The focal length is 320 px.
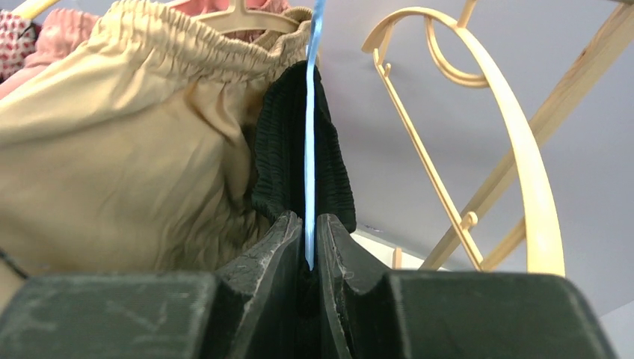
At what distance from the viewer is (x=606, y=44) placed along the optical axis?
241 millimetres

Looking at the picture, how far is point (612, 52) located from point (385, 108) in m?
0.331

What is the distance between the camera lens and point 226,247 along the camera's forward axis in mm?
359

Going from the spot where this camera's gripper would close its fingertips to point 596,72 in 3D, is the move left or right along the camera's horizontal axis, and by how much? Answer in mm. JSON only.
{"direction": "right", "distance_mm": 225}

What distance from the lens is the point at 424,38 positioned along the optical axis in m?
0.457

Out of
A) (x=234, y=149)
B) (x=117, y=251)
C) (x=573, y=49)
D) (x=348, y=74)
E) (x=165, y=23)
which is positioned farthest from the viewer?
(x=348, y=74)

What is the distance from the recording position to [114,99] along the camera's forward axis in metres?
0.177

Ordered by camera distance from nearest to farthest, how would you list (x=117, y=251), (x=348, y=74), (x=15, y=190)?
(x=15, y=190) → (x=117, y=251) → (x=348, y=74)

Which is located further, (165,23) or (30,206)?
(165,23)

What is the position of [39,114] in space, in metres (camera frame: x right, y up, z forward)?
(-0.130, 0.030, 0.151)

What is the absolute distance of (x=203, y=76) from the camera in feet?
0.821

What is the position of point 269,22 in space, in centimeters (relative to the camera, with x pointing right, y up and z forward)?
(-4.4, 15.4, 31.6)

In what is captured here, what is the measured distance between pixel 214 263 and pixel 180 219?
85mm

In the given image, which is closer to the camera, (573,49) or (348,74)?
(573,49)

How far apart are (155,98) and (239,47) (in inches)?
2.98

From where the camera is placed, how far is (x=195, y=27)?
20.5 centimetres

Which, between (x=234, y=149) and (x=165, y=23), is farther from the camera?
(x=234, y=149)

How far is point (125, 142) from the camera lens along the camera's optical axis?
0.210m

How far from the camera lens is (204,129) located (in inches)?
10.80

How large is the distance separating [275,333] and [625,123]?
55.8 cm

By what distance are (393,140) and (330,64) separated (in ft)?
0.578

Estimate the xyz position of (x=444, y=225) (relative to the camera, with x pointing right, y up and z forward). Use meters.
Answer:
(0.269, -0.098, 0.664)

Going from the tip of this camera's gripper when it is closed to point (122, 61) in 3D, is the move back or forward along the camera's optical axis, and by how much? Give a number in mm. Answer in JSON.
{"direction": "forward", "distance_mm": 27}

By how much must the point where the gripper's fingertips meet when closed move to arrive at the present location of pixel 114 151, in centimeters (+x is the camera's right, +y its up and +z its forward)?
(-12.4, 3.5, 5.3)

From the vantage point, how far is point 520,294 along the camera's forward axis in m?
0.032

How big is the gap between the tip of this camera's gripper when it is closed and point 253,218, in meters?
0.252

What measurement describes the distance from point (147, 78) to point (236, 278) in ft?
0.545
